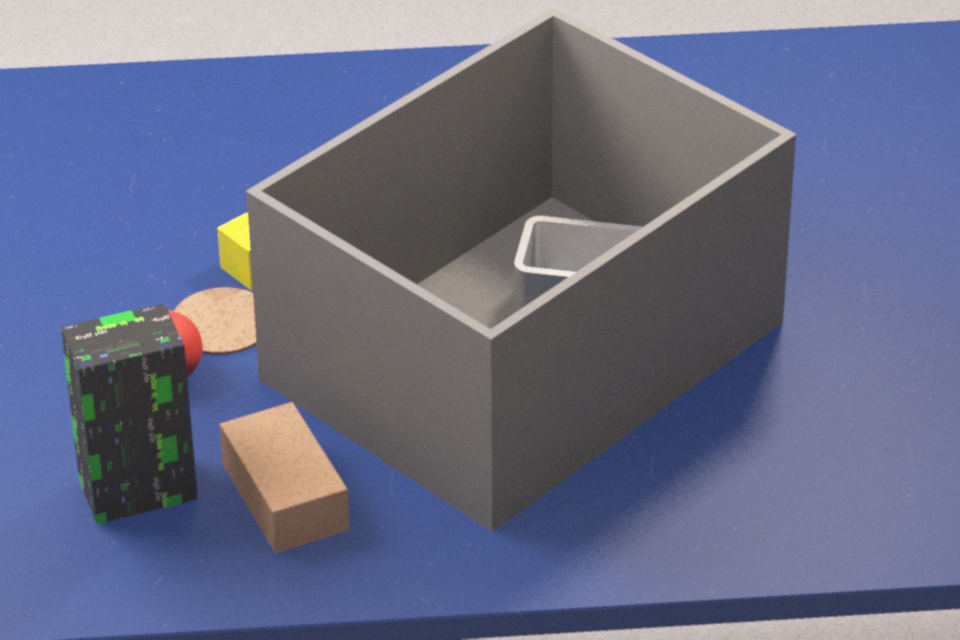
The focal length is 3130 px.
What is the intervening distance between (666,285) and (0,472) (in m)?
0.621

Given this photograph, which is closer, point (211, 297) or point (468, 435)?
point (468, 435)

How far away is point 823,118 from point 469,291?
46.2 cm

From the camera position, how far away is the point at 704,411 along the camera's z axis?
2876 mm

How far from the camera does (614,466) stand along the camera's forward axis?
110.98 inches

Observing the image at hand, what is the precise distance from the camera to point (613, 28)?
4952 mm

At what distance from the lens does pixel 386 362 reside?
2.745m

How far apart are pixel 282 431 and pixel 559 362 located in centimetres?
26.2

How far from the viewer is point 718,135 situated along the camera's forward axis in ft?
9.511

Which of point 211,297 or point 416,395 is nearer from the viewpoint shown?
point 416,395

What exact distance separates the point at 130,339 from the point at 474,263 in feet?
1.549

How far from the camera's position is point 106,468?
272.8 cm

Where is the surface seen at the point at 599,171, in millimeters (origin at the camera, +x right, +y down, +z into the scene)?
(116, -145, 3051)

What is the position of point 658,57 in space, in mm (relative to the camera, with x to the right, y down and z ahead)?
(189, -278, 3319)

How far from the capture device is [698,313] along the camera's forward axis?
285.0 cm

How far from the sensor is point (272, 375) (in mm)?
2893

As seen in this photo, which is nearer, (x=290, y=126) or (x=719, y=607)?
(x=719, y=607)
